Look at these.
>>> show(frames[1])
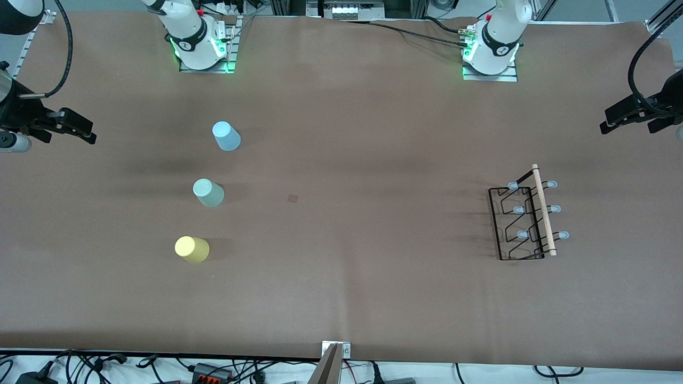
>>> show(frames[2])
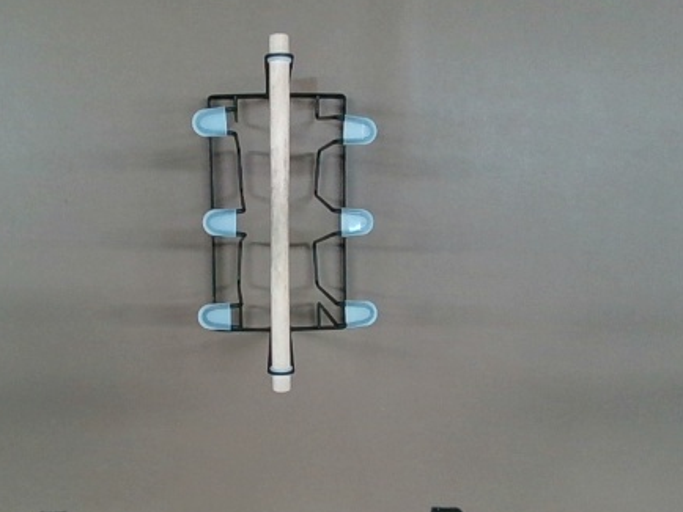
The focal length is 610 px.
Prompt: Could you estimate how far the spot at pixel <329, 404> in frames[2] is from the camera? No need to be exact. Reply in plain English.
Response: The spot at pixel <329, 404> in frames[2] is at a depth of 63 centimetres.

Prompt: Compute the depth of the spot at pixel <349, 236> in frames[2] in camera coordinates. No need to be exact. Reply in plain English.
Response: The spot at pixel <349, 236> in frames[2] has a depth from the camera of 61 centimetres.

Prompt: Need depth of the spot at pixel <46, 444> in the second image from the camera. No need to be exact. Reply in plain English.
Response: The spot at pixel <46, 444> in the second image has a depth from the camera of 60 centimetres.

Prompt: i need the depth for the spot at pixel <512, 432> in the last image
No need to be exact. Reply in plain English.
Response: The estimated depth of the spot at pixel <512, 432> in the last image from the camera is 65 centimetres.

